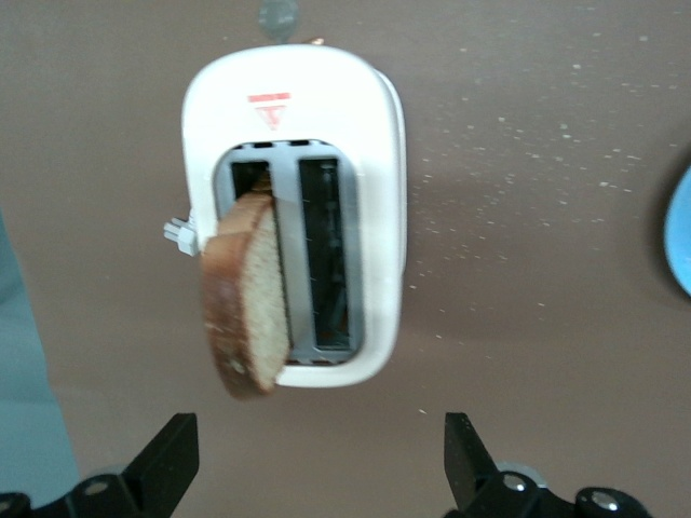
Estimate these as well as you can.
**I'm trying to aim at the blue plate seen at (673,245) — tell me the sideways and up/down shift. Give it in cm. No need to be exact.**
30 to the right, 6 up

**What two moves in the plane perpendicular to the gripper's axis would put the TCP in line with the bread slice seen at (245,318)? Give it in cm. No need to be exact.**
4 to the left, 3 up

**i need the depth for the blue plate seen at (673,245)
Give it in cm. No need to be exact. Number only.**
37

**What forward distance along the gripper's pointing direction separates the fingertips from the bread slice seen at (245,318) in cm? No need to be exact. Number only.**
4

